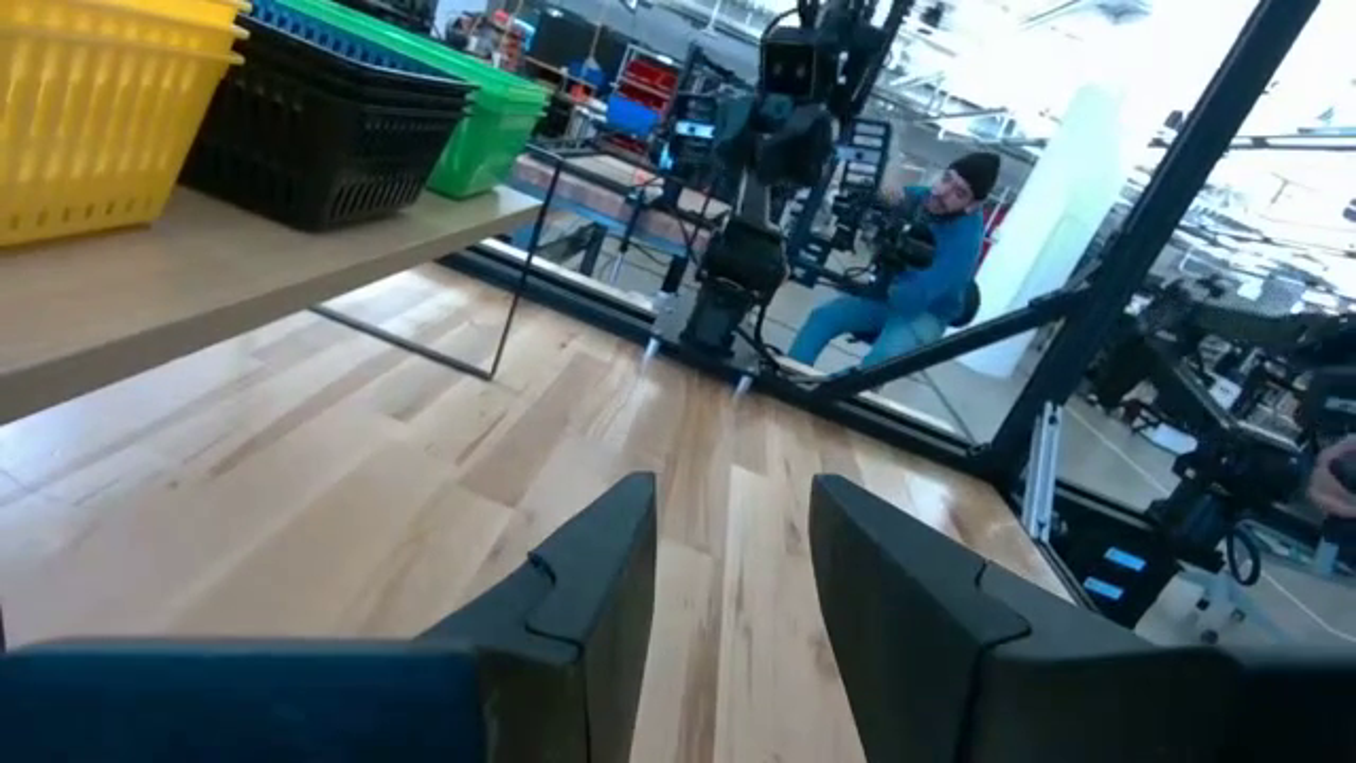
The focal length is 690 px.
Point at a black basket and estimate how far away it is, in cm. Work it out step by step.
Position in the image: (327, 126)
Edges: (296, 226), (352, 59)
Size in the image = sqrt((352 - 296)^2 + (226 - 59)^2) = 176 px
Actual size ≈ 6.6 cm
Distance = focal length * actual size / size in the image = 690 * 6.6 / 176 = 25.9 cm
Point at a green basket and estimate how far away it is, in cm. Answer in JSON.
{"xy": [492, 134], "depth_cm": 39.4}
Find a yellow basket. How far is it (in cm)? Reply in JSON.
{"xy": [111, 64], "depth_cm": 16.6}
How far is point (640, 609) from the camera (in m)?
0.085
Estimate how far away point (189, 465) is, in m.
0.339
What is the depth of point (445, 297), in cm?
66.6
